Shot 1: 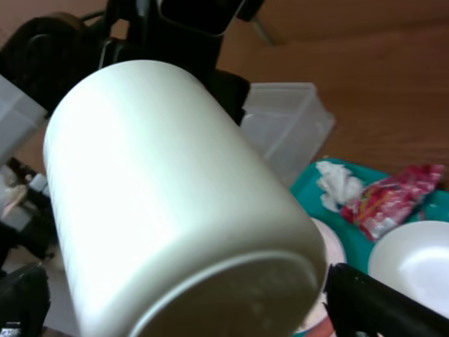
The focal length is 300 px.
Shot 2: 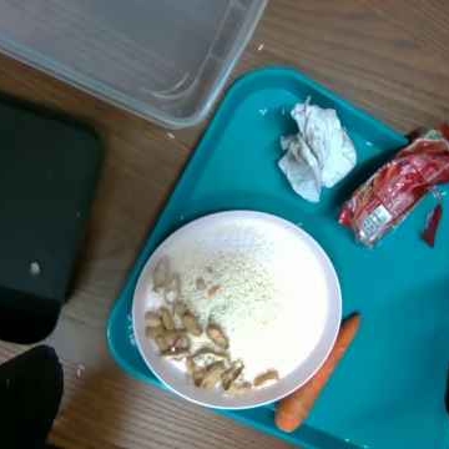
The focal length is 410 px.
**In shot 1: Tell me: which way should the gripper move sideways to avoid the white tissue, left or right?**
left

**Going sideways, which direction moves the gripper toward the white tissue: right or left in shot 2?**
right

